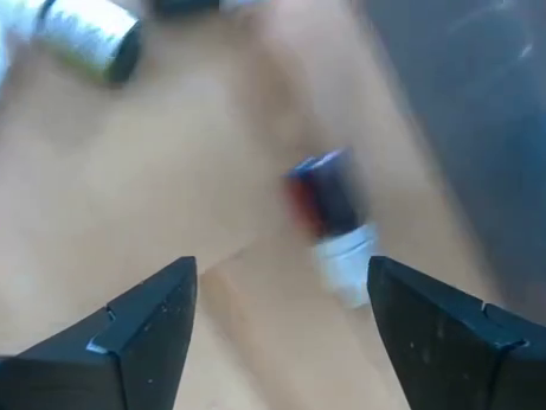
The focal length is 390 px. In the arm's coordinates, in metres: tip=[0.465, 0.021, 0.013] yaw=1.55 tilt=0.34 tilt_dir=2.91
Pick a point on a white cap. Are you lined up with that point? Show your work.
White cap: pixel (348, 261)
Where the gripper would land: (281, 263)
Error right in the image ~ 0.020 m
Error up in the image ~ 0.002 m
Image right, in the arm's axes = (cos(yaw), sin(yaw)) = (cos(1.55), sin(1.55)) = (0.021, 1.000)
Image up, in the arm's axes = (-sin(yaw), cos(yaw)) = (-1.000, 0.021)
Move = error right * image right + error up * image up = 0.020 * (0.021, 1.000) + 0.002 * (-1.000, 0.021) = (-0.002, 0.020) m
New position = tip + move = (0.465, 0.021) + (-0.002, 0.020) = (0.463, 0.041) m
Length of the move = sqrt((-0.002)**2 + 0.020**2) = 0.02010 m
Lined up (within 0.02 m)? 0.02010 >= 0.02, so no
